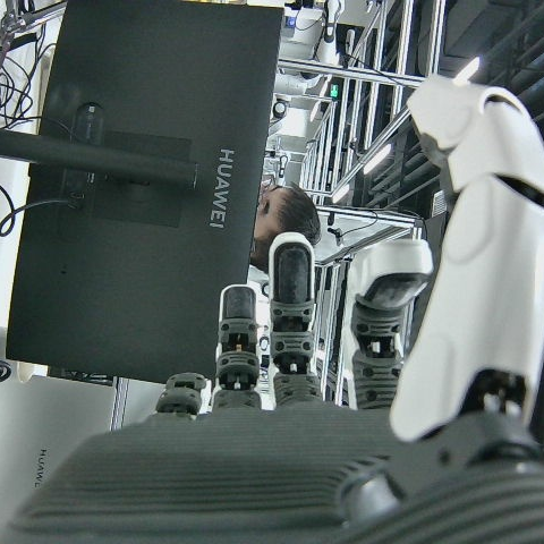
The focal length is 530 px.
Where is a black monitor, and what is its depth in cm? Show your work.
Position in the image: (121, 274)
Edge pixels: (30, 168), (255, 201)
Size in pixels = √((255 - 30)² + (201 - 168)²) = 227 px
True size ≈ 31.9 cm
Distance = focal length × true size / size in pixels = 530 × 31.9 / 227 = 74.5 cm
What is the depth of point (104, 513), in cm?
9.4
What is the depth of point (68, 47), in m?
0.741
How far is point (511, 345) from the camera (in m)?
0.089
